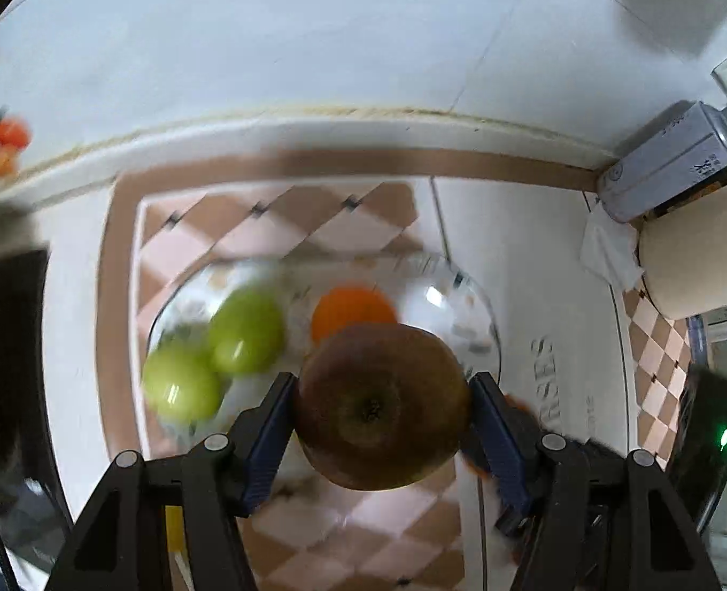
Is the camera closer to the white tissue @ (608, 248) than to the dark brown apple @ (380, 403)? No.
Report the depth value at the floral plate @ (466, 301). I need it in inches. About 10.2 in.
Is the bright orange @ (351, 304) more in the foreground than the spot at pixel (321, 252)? Yes.
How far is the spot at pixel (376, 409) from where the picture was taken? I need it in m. About 0.089 m.
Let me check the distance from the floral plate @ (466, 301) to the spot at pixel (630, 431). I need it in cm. About 30.0 cm.
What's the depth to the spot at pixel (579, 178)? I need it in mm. About 352 mm.
